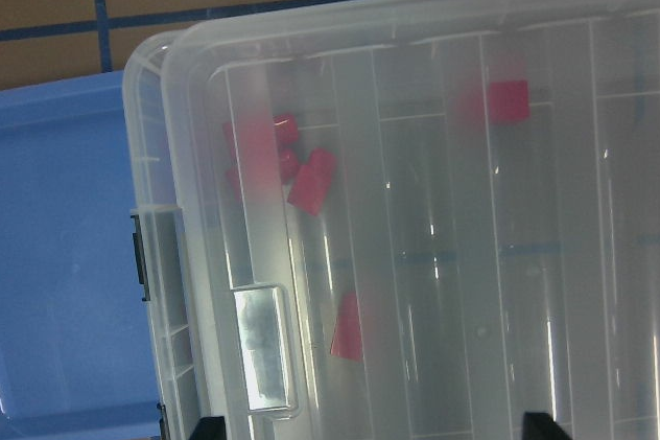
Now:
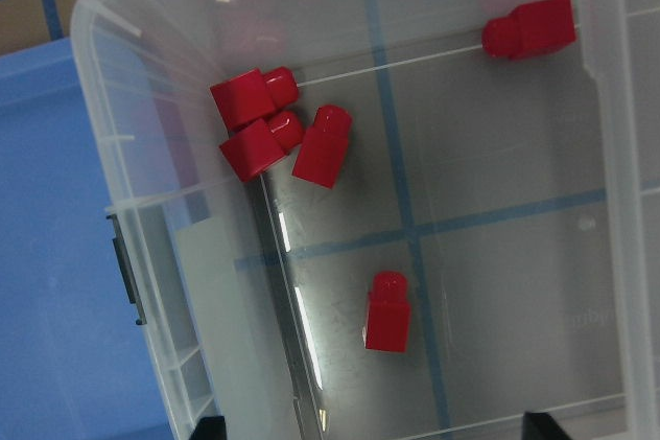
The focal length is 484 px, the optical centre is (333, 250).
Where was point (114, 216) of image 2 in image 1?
[136, 216]
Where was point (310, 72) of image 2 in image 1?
[310, 119]
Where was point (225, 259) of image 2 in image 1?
[218, 262]
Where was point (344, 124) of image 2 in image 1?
[331, 165]
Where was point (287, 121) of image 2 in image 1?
[287, 157]
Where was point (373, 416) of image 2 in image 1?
[333, 417]
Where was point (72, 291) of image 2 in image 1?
[90, 277]
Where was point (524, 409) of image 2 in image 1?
[466, 427]
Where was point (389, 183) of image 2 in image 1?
[366, 217]
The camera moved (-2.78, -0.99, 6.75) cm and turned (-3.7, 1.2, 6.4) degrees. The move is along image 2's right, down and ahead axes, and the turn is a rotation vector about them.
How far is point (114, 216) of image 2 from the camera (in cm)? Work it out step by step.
Match in image 1: (136, 216)
Lens distortion: small
With the camera's turn undone = (136, 216) rotated by (3.7, -1.2, -6.4) degrees = (119, 207)
Disparity in y = 207 − 216 = -9 px, too small to triangulate
Depth ≈ 21.7 cm
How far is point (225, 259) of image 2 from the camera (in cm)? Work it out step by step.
Match in image 1: (218, 262)
Lens distortion: small
With the camera's turn undone = (218, 262) rotated by (3.7, -1.2, -6.4) degrees = (208, 244)
Disparity in x = 208 − 225 = -17 px
Pixels from centre = 208 − 333 = -125 px
Depth = (focal length × move right − pixels from centre × move ahead) / disparity = (484 × (-2.78) − (-125) × 6.75) / (-17) = (-1345.52 − (-843.75)) / (-17) = -501.77 / (-17) = 29.5 cm
